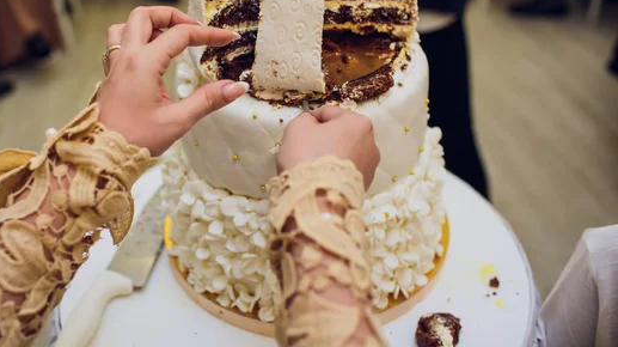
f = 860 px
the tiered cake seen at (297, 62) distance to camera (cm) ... 85.7
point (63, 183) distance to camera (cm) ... 71.5
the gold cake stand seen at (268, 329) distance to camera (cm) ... 88.8
